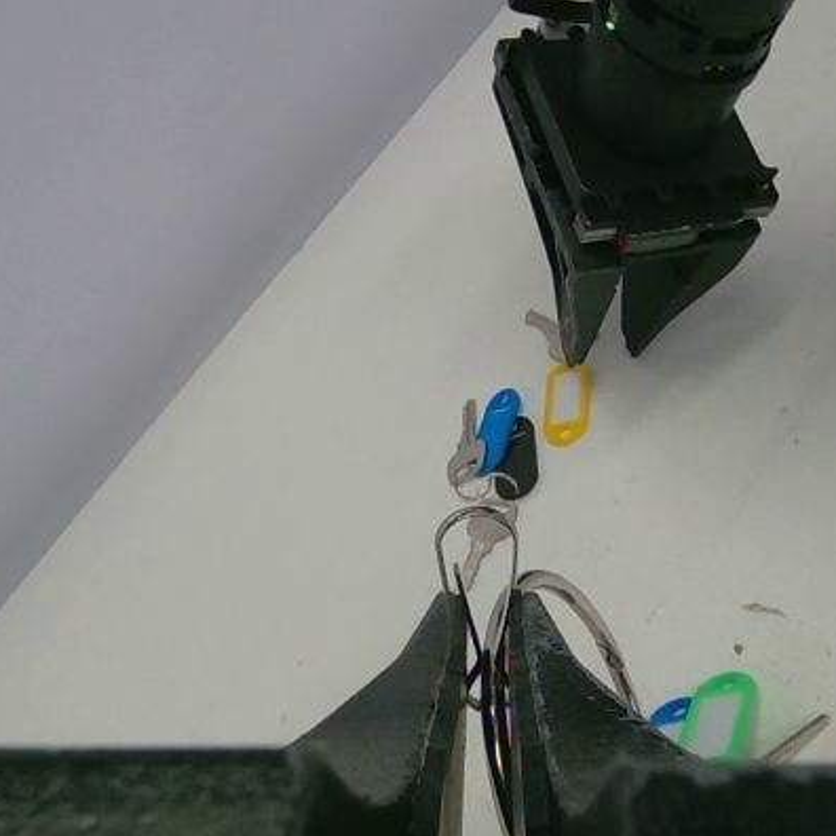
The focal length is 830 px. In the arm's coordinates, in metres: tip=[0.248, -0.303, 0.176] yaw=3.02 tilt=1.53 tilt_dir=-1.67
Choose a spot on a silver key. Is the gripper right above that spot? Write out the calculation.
Silver key: at (484, 530)
Spot straight below the gripper: (739, 830)
Gap right in the picture ≈ -0.093 m
Gap up in the picture ≈ 0.144 m
Picture right, in the arm's axes = (cos(yaw), sin(yaw)) = (cos(3.02), sin(3.02)) = (-0.993, 0.121)
Picture up, in the arm's axes = (-sin(yaw), cos(yaw)) = (-0.121, -0.993)
Move = gap right × picture right + gap up × picture up = -0.093 × (-0.993, 0.121) + 0.144 × (-0.121, -0.993) = (0.075, -0.154) m
Goal = tip + move = (0.248, -0.303) + (0.075, -0.154) = (0.323, -0.457) m
Length of the move = √(0.075² + (-0.154)²) = 0.171 m
Lined up (within 0.02 m)? 0.171 ≥ 0.02, so no
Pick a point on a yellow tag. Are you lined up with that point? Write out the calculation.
Yellow tag: at (564, 431)
Spot straight below the gripper: (739, 830)
Gap right in the picture ≈ -0.050 m
Gap up in the picture ≈ 0.184 m
Picture right, in the arm's axes = (cos(yaw), sin(yaw)) = (cos(3.02), sin(3.02)) = (-0.993, 0.121)
Picture up, in the arm's axes = (-sin(yaw), cos(yaw)) = (-0.121, -0.993)
Move = gap right × picture right + gap up × picture up = -0.050 × (-0.993, 0.121) + 0.184 × (-0.121, -0.993) = (0.027, -0.189) m
Goal = tip + move = (0.248, -0.303) + (0.027, -0.189) = (0.275, -0.492) m
Length of the move = √(0.027² + (-0.189)²) = 0.191 m
Lined up (within 0.02 m)? 0.191 ≥ 0.02, so no
